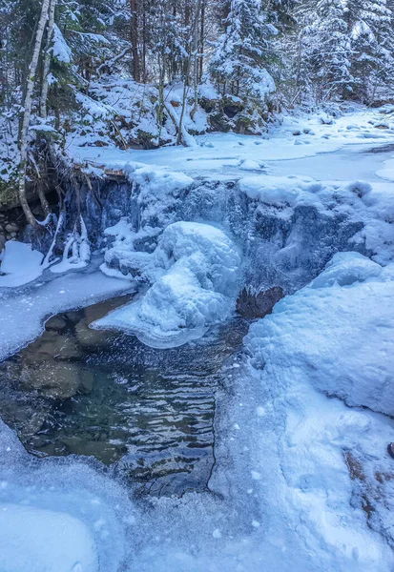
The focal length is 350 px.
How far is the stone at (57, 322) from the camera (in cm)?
568.2
